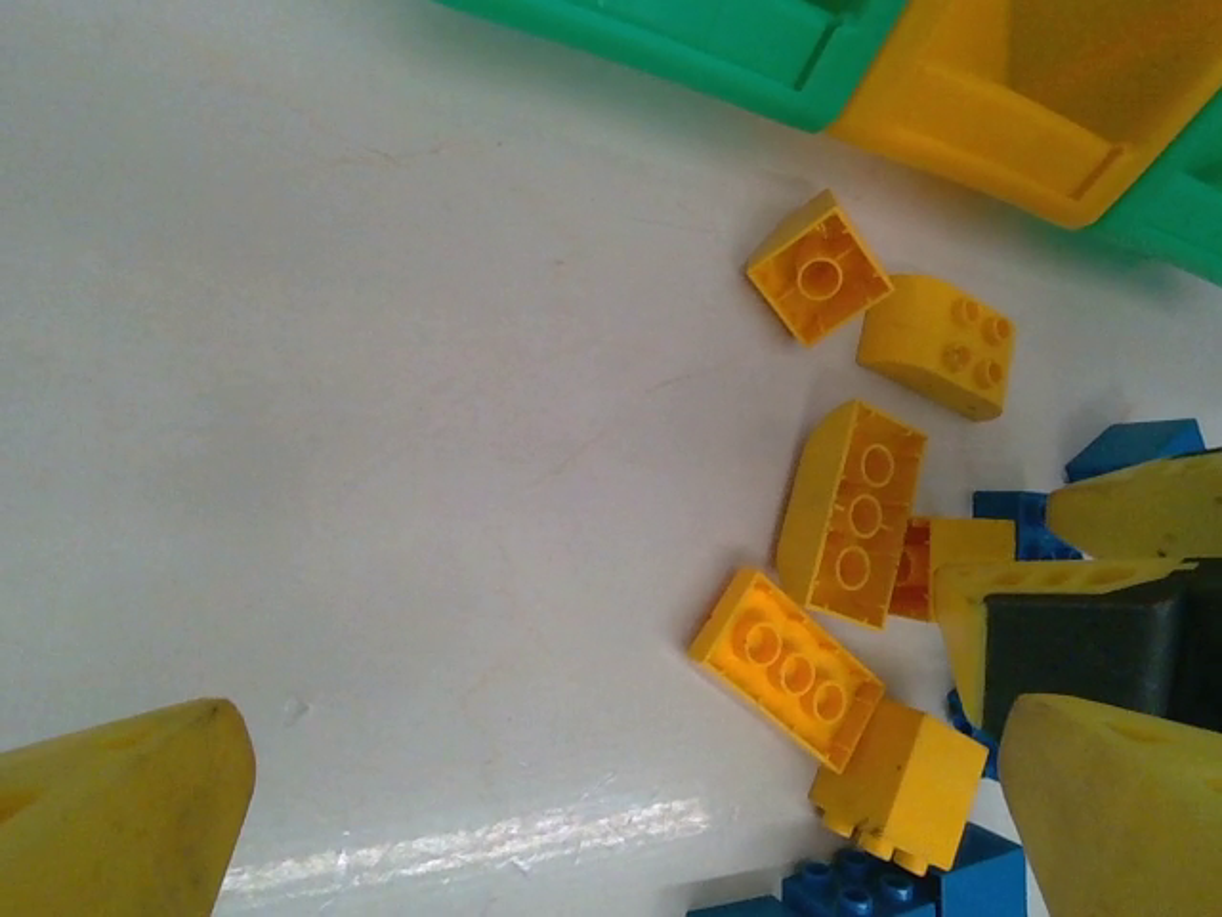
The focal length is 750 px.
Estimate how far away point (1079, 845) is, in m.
0.079
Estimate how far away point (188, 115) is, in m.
0.169
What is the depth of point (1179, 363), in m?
0.344
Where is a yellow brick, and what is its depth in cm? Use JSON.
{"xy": [930, 339], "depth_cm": 24.6}
